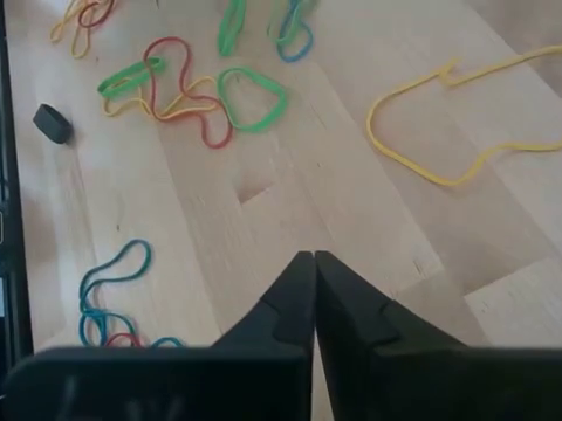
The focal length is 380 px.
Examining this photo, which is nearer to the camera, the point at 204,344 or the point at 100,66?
the point at 204,344

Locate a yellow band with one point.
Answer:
(478,117)

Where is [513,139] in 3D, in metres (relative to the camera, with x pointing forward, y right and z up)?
(0.198, 0.121, 0.037)

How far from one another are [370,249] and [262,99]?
138 millimetres

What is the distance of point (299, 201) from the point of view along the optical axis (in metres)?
0.245

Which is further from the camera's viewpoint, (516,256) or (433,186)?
(433,186)

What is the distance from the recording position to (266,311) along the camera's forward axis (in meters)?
0.069

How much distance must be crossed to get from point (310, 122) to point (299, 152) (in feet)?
0.073

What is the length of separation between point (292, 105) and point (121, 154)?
0.546 feet

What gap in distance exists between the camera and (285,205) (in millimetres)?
249

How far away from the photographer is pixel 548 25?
8.08 inches

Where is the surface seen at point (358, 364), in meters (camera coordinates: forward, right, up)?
(0.067, 0.014, -0.027)

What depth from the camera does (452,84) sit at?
0.220 m

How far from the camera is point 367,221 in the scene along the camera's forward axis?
222 mm

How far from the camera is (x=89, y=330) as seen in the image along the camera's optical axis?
0.976 ft

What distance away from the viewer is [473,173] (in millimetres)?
203

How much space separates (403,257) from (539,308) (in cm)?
6.4

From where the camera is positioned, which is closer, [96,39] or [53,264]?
[53,264]
